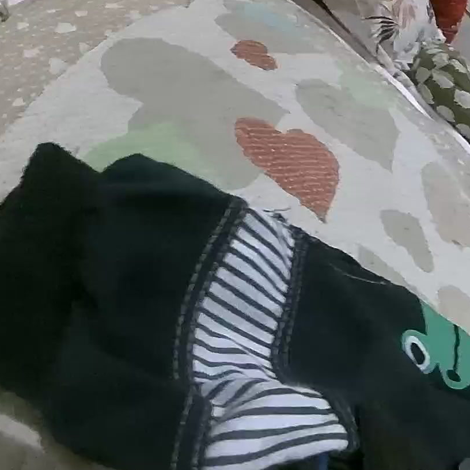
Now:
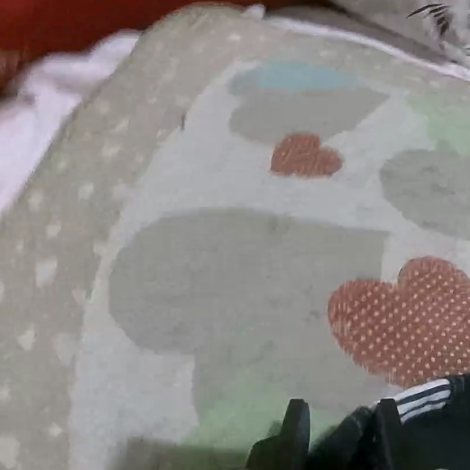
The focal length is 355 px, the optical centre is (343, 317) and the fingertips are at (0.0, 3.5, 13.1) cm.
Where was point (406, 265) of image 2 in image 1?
[294, 130]
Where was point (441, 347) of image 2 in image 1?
[303, 176]
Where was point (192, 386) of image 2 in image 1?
[131, 116]
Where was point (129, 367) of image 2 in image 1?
[96, 91]
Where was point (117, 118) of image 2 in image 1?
out of view
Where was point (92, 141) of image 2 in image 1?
out of view
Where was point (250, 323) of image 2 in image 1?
[184, 106]
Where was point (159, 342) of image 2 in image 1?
[123, 88]
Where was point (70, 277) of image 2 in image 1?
[81, 37]
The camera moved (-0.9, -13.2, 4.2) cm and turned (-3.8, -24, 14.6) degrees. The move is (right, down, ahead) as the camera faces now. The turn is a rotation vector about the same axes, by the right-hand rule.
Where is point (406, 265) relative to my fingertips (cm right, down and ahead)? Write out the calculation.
Same point in image 1: (294, 130)
Lens distortion: too large to triangulate
Estimated depth ≈ 19.9 cm
Right of the camera = (x − centre x) × depth ÷ focal length = (406 − 343) × 19.9 ÷ 355 = 3.5 cm
Down from the camera = (y − centre y) × depth ÷ focal length = (265 − 317) × 19.9 ÷ 355 = -2.9 cm
From the fingertips = (right, down, depth) − fingertips = (3.5, -2.9, 19.9) − (0.0, 3.5, 13.1) = (3.5, -6.4, 6.8) cm
If I closed now, would that point be between the fingertips? no
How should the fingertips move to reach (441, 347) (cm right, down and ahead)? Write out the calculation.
Same point in image 1: (303, 176)
Lens distortion: small
Without the rotation = (303, 176) rotated by (3.8, 24, -14.6) degrees = (414, 141)
Parallax in y = 141 − 347 = -206 px
Pixels from centre = 141 − 317 = -176 px
Depth = (focal length × move down − pixels from centre × move ahead) ÷ parallax = (355 × (-13.2) − (-176) × 4.2) ÷ (-206) = (-4686 − (-739.2)) ÷ (-206) = -3946.8 ÷ (-206) = 19.2 cm
Right of the camera ≈ 5.5 cm
Down from the camera ≈ 1.7 cm
From the fingertips = (right, down, depth) − fingertips = (5.5, 1.7, 19.2) − (0.0, 3.5, 13.1) = (5.5, -1.8, 6.1) cm
If I closed now, would that point be between the fingertips? no
